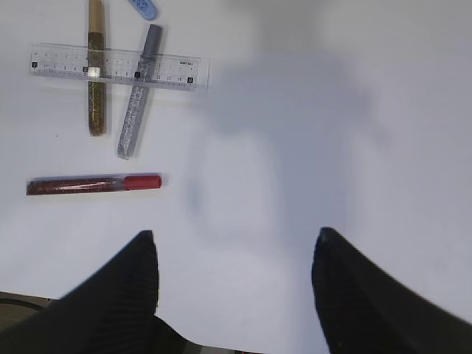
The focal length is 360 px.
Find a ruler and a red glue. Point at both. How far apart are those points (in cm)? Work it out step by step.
Ruler: pixel (118, 68), depth ~ 35.3 cm
Red glue: pixel (91, 184), depth ~ 34.9 cm
Gap in the image plane ~ 11.5 cm
Depth gap = 35.3 - 34.9 = 0.4 cm
Distance = sqrt(gap in the image plane**2 + depth gap**2) = sqrt(11.5**2 + 0.4**2) = 11.5 cm
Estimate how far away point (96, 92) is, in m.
0.349
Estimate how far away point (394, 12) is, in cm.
34.3
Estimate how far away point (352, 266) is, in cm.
9.1
